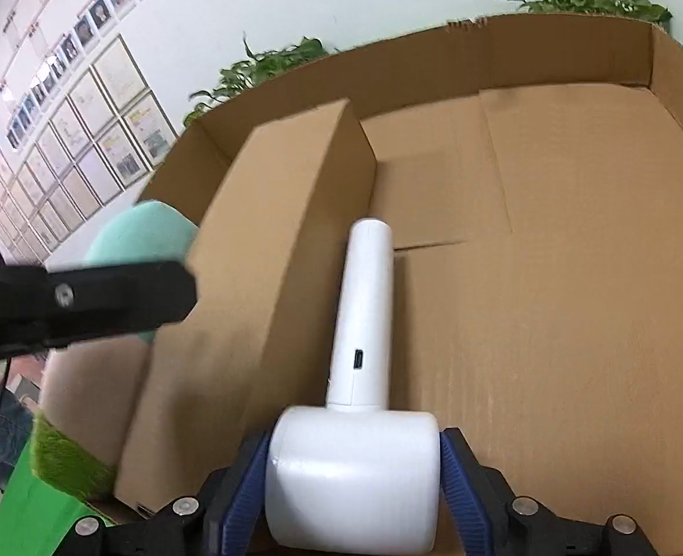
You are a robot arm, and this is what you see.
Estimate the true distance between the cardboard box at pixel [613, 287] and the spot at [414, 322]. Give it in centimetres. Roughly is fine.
Around 9 centimetres.
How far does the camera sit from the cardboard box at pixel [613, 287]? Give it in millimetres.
Somewhere near 119 millimetres.
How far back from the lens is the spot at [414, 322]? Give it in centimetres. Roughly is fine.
Close to 15 centimetres.
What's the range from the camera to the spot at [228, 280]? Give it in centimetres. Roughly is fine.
Roughly 15 centimetres from the viewpoint.
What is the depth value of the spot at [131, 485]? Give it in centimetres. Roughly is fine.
12 centimetres.
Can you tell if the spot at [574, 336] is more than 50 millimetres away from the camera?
Yes
